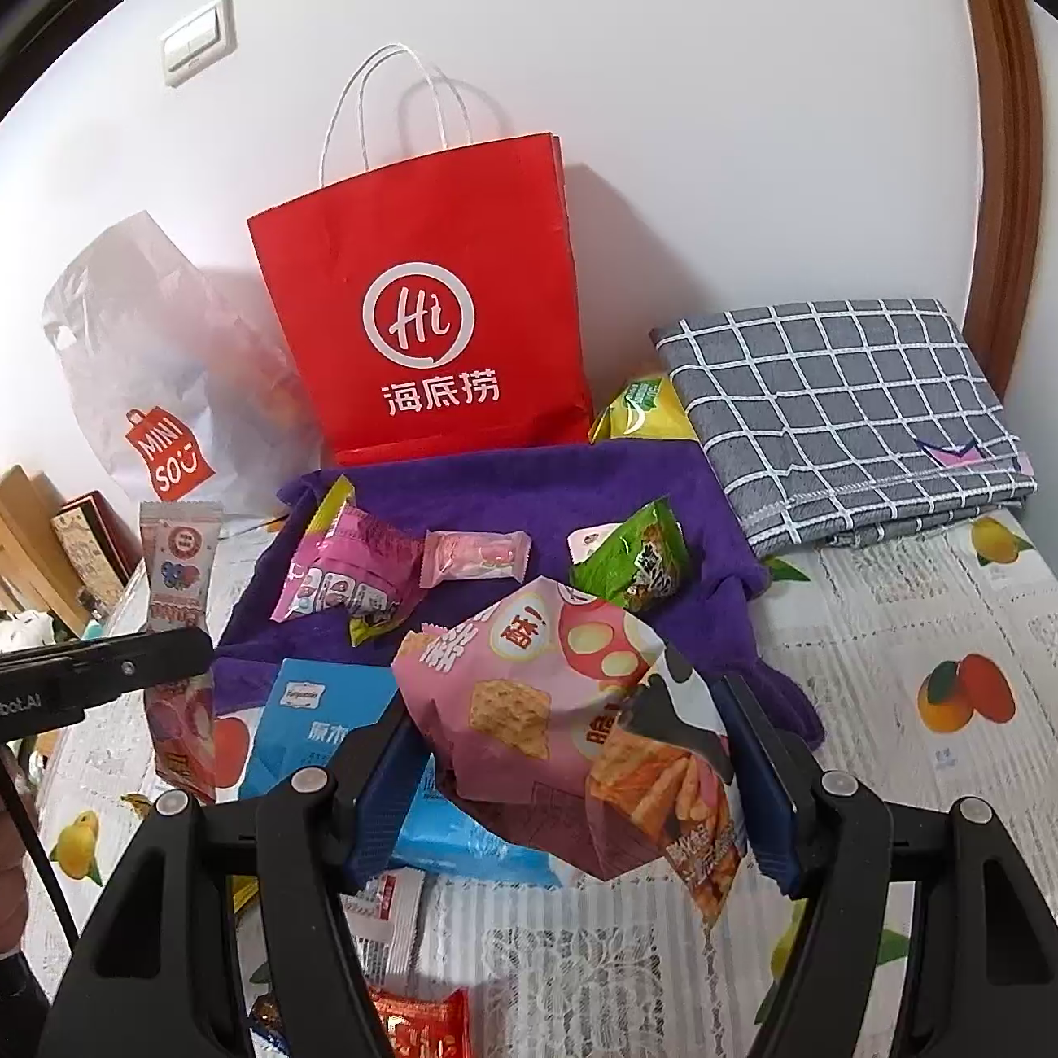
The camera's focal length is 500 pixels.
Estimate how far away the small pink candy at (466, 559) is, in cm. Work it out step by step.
Actual size ≈ 7.4 cm
Endpoints: (422, 559), (528, 560)
Size in pixels = √((528 - 422)² + (560 - 559)²) = 106 px
Distance = focal length × actual size / size in pixels = 500 × 7.4 / 106 = 34.9 cm
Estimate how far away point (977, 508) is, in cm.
32.6
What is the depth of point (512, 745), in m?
0.08
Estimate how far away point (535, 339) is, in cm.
33.5
